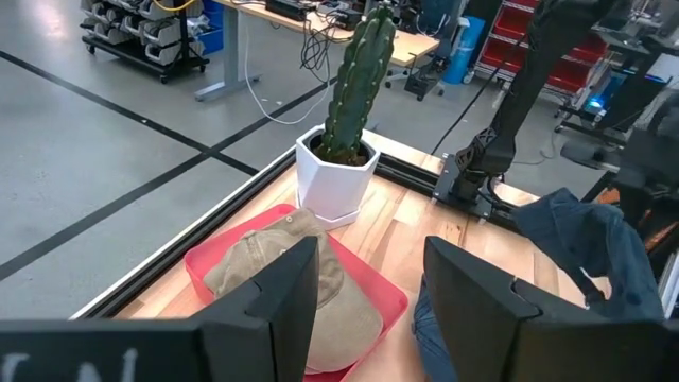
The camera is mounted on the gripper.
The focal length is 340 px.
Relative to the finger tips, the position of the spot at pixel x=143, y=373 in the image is lower.
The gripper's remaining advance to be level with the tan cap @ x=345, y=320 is 9.8 inches.
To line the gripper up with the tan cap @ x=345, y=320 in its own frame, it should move 0.3 inches to the left and 9.3 inches down.
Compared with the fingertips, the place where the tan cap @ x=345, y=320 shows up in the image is lower.
